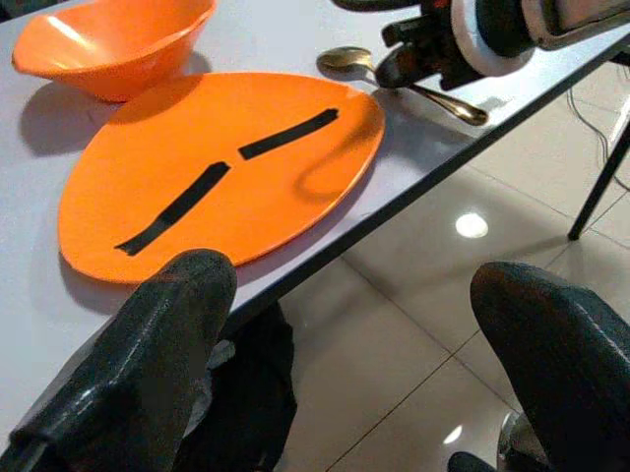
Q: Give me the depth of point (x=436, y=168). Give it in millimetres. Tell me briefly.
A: The camera sees point (x=436, y=168) at a depth of 247 mm.
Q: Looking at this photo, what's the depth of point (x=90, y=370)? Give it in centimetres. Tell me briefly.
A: In this image, the depth of point (x=90, y=370) is roughly 5.7 cm.
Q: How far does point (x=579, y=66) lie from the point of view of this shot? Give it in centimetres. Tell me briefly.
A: Along the camera's viewing axis, point (x=579, y=66) is 30.1 cm out.
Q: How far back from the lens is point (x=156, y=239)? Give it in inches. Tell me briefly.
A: Relative to the camera, point (x=156, y=239) sits at a depth of 9.1 in.
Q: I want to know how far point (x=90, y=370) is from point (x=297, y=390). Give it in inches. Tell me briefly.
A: Point (x=90, y=370) and point (x=297, y=390) are 32.7 in apart.
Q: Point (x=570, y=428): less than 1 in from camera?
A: No
